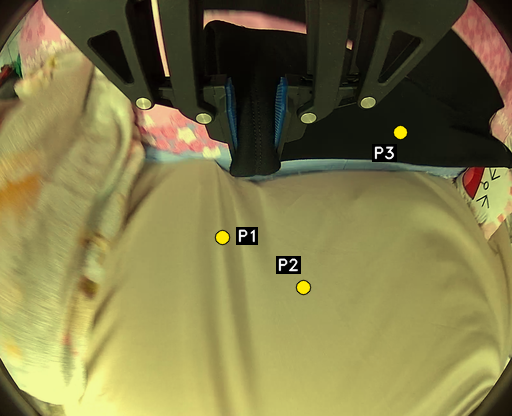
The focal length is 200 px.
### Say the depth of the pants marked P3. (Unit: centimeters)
Around 32.5 centimetres.

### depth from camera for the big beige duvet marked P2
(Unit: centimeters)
Around 30.3 centimetres.

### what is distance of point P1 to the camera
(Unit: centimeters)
Around 35.3 centimetres.

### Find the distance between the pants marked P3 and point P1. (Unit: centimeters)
Around 43.0 centimetres.

